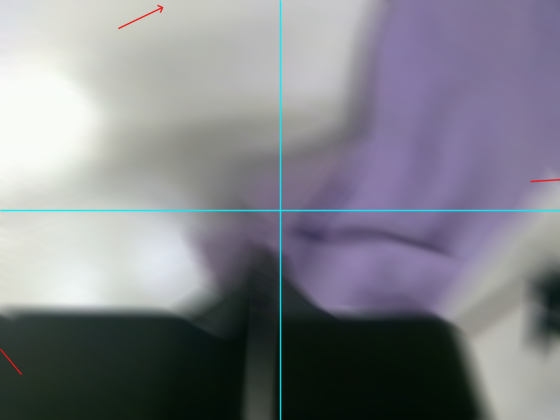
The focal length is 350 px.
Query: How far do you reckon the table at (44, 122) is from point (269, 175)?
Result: 5.2 inches
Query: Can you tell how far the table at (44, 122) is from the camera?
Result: 7.0 inches
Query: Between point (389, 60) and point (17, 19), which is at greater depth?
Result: point (389, 60)
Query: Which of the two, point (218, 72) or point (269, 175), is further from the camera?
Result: point (269, 175)
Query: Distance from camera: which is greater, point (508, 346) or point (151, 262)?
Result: point (508, 346)
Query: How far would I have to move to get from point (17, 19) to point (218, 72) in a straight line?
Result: 3.9 inches
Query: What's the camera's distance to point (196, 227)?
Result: 9.0 inches
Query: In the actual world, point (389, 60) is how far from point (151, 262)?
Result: 8.5 inches
